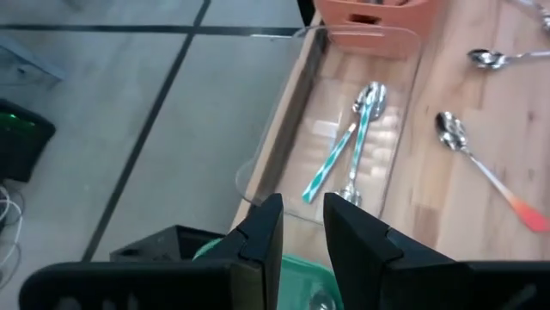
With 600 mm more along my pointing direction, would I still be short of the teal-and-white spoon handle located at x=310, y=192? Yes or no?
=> no
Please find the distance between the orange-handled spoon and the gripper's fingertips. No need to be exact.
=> ~329 mm
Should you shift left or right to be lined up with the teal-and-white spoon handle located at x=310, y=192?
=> right
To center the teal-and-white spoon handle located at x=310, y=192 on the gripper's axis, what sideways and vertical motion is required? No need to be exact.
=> 36 mm right, 128 mm down
